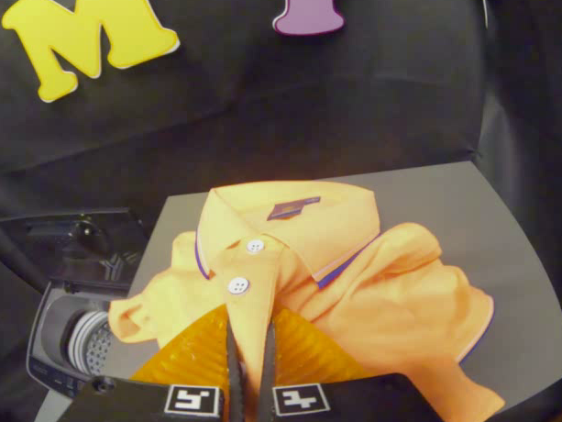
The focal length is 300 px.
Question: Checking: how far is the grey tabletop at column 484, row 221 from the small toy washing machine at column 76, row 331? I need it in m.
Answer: About 0.73 m.

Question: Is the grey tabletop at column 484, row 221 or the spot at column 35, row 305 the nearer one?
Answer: The grey tabletop at column 484, row 221.

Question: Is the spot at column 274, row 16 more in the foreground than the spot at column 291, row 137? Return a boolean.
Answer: True

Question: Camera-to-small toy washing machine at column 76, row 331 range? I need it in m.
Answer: About 0.47 m.

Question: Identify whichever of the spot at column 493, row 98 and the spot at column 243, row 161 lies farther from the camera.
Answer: The spot at column 243, row 161.

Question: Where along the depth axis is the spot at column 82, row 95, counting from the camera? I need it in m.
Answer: About 0.50 m.

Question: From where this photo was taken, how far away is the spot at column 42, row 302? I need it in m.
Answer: About 0.48 m.

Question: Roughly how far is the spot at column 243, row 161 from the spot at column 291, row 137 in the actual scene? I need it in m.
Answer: About 0.14 m.

